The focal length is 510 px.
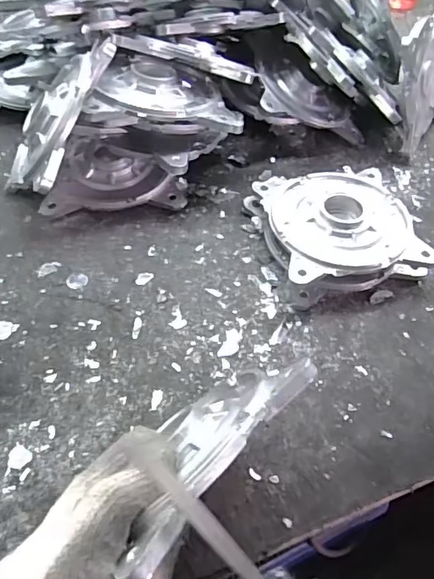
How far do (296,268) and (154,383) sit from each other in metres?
0.158

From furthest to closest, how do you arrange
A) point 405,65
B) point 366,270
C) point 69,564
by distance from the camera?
1. point 405,65
2. point 366,270
3. point 69,564

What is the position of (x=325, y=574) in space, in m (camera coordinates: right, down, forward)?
(0.206, 0.533, 1.000)

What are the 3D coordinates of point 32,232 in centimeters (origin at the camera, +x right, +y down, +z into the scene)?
(-18.0, -5.6, 50.2)

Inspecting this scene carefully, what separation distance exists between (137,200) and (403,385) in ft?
1.014

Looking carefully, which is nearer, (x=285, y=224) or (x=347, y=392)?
(x=347, y=392)

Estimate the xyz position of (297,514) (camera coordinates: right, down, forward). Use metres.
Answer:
(0.058, 0.159, 0.376)

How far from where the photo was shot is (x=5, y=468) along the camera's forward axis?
37.9cm

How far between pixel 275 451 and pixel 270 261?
0.604 feet

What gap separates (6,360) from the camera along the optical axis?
0.425 m

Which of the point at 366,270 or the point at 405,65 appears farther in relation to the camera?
the point at 405,65

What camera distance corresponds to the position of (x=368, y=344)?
1.508ft

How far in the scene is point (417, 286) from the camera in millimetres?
498

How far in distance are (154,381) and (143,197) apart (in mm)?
200

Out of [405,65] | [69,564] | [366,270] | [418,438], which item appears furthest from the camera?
[405,65]

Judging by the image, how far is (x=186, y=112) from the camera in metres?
0.470

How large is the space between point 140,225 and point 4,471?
0.827 ft

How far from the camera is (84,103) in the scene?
44.6 centimetres

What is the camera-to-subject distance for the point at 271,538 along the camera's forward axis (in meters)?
0.362

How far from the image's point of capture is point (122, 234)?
1.677ft

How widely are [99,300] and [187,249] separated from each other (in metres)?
0.100

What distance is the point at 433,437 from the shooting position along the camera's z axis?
1.352ft

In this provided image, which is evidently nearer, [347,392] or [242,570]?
[242,570]
